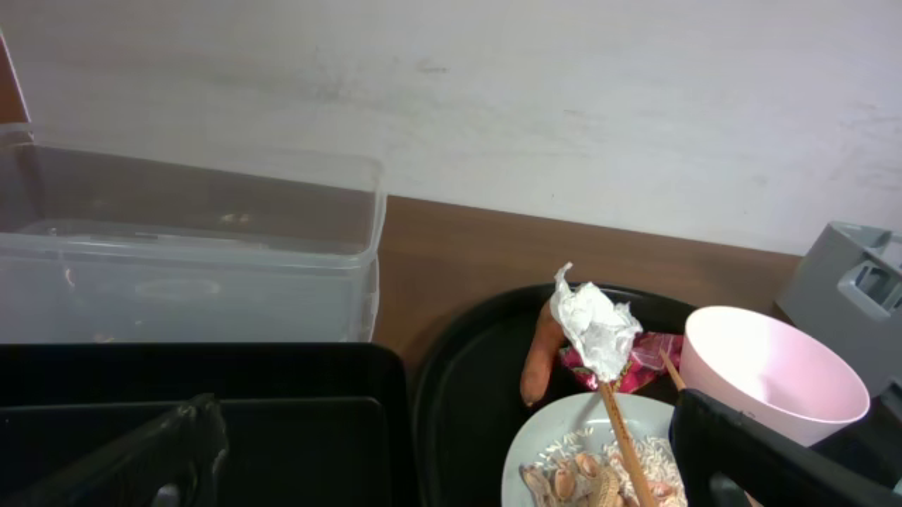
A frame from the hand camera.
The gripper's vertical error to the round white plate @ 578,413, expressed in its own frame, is 15.9 centimeters down.
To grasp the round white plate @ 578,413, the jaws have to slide right.
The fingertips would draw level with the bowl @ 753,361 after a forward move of 23.4 centimeters.
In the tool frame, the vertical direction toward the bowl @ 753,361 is down.
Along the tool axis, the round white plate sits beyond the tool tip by 15.8 centimeters.
